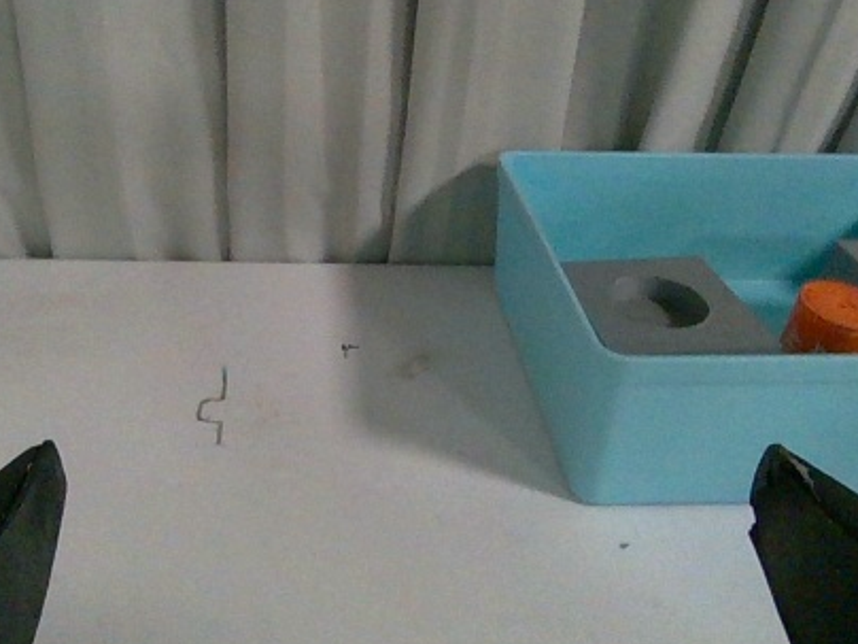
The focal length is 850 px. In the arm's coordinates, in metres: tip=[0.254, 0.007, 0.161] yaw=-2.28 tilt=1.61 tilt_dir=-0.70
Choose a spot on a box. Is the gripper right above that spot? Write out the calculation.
Box: pixel (742, 426)
Going straight down, the gripper lands: below the picture
Gap right in the picture ≈ 0.206 m
Gap up in the picture ≈ 0.248 m
Picture right, in the arm's axes = (cos(yaw), sin(yaw)) = (cos(-2.28), sin(-2.28)) = (-0.651, -0.759)
Picture up, in the arm's axes = (-sin(yaw), cos(yaw)) = (0.759, -0.651)
Move = gap right × picture right + gap up × picture up = 0.206 × (-0.651, -0.759) + 0.248 × (0.759, -0.651) = (0.054, -0.318) m
Target = tip + move = (0.254, 0.007) + (0.054, -0.318) = (0.308, -0.311) m
Distance to move = √(0.054² + (-0.318)²) = 0.323 m
Lined up (within 0.02 m)? 0.323 ≥ 0.02, so no
